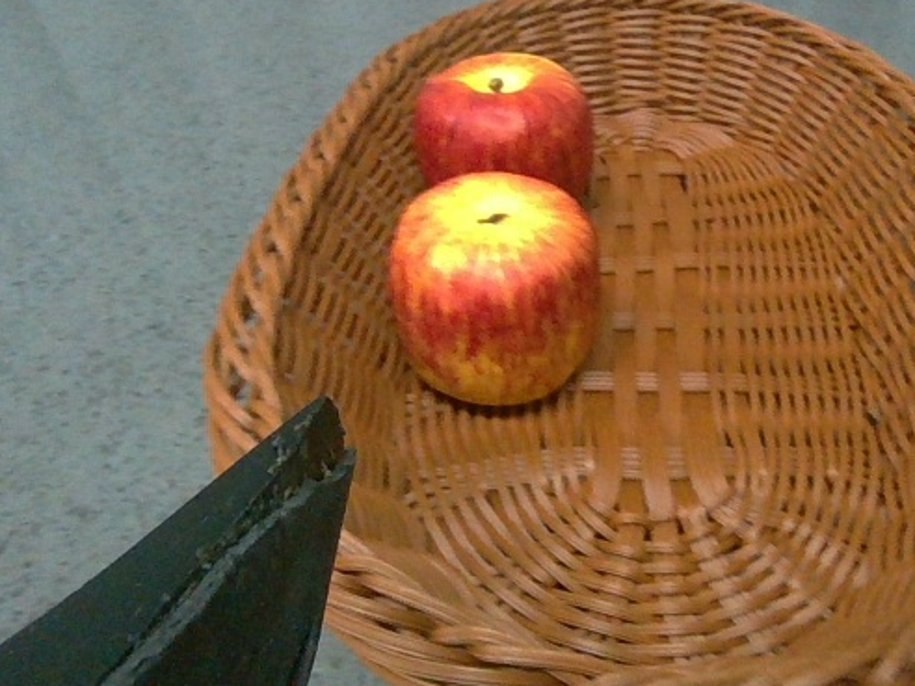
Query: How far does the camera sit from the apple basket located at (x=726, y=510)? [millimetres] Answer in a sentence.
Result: From the lens, the apple basket located at (x=726, y=510) is about 218 millimetres away.
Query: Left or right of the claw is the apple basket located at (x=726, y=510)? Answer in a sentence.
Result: The side of the gripper that the apple basket located at (x=726, y=510) is on is the right.
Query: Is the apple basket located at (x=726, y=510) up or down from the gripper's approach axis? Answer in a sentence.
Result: In gripper coordinates, pointing straight at the apple basket located at (x=726, y=510) requires the gripper to move down.
